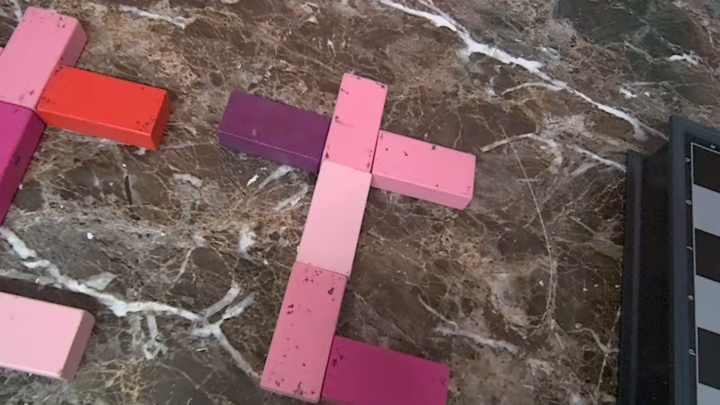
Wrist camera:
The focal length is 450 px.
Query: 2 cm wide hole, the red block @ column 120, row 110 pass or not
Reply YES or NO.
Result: NO
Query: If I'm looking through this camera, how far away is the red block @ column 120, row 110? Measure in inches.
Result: About 9.6 in.
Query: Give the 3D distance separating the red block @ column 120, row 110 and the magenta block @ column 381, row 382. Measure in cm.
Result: Somewhere around 19.3 cm.
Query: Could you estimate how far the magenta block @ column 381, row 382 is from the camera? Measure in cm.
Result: The magenta block @ column 381, row 382 sits about 21.8 cm away.
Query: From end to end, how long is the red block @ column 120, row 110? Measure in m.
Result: 0.066 m.
